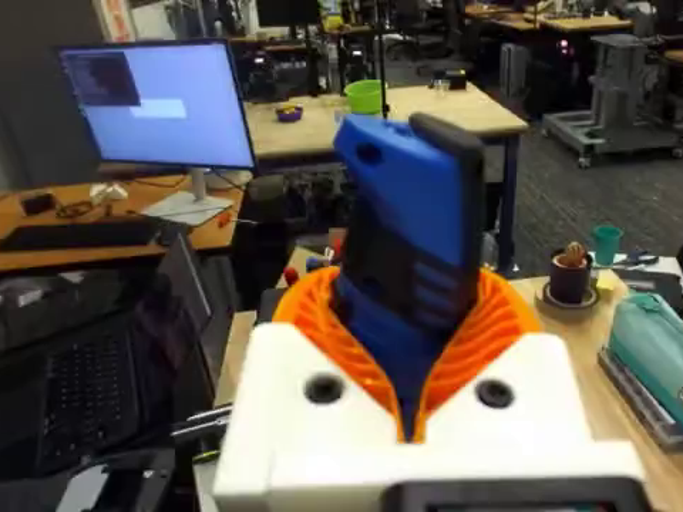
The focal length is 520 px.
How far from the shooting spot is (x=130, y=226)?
5.162 ft

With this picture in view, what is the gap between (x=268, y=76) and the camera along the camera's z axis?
2.823 meters

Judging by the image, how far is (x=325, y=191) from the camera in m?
2.774

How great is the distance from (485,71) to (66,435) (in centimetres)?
566.6

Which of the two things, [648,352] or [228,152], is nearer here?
[648,352]

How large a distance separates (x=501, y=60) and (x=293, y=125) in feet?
12.098

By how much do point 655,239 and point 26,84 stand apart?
3.505 m

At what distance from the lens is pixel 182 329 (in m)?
0.833

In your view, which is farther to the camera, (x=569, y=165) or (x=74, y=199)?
(x=569, y=165)

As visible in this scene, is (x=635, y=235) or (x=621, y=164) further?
(x=621, y=164)

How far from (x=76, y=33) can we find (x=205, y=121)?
1436 millimetres

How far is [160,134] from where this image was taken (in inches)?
66.07

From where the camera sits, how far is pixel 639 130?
4.195 m

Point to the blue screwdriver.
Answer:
(406, 199)

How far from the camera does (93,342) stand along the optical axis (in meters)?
0.981

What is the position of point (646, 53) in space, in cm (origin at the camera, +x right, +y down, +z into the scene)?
(250.9, -167.5, 403.3)

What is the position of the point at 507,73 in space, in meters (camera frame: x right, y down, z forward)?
(1.726, -1.910, 5.249)

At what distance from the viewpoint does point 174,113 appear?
161.8cm
